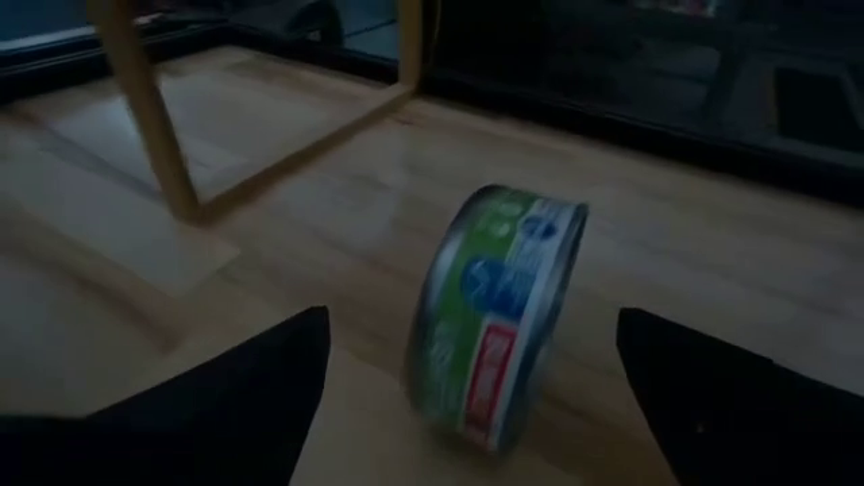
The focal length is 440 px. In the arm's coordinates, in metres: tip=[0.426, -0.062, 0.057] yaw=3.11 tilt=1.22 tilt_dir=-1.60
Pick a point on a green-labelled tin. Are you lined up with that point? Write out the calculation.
Green-labelled tin: at (492, 313)
Going straight down, the gripper lands at: (473, 345)
Gap right in the picture ≈ 0.005 m
Gap up in the picture ≈ 0.006 m
Picture right, in the arm's axes = (cos(yaw), sin(yaw)) = (cos(3.11), sin(3.11)) = (-1.000, 0.032)
Picture up, in the arm's axes = (-sin(yaw), cos(yaw)) = (-0.032, -1.000)
Move = gap right × picture right + gap up × picture up = 0.005 × (-1.000, 0.032) + 0.006 × (-0.032, -1.000) = (-0.005, -0.006) m
New position = tip + move = (0.426, -0.062) + (-0.005, -0.006) = (0.421, -0.068) m
Length of the move = √((-0.005)² + (-0.006)²) = 0.008 m
Lined up (within 0.02 m)? 0.008 < 0.02, so yes
